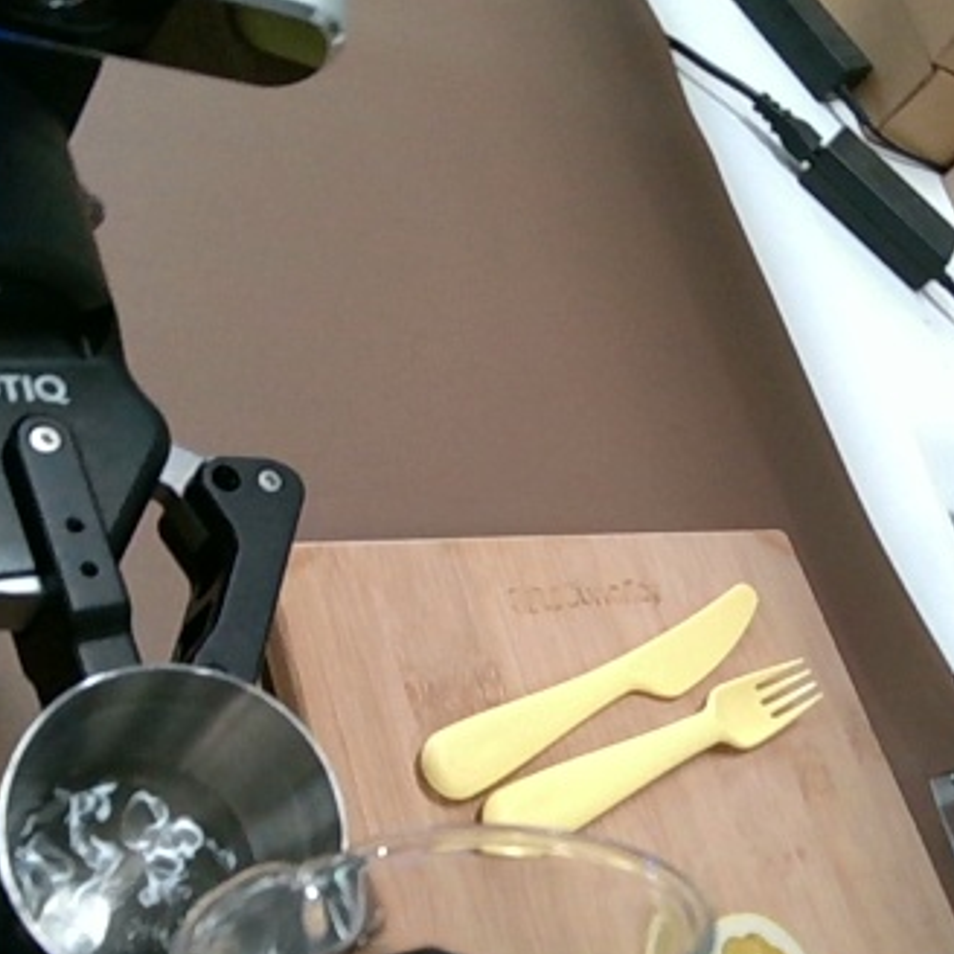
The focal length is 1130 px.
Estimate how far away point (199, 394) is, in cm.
38.9
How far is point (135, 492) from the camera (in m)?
0.219
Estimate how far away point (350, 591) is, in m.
0.361
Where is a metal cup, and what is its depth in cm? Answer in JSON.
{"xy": [155, 780], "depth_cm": 20.6}
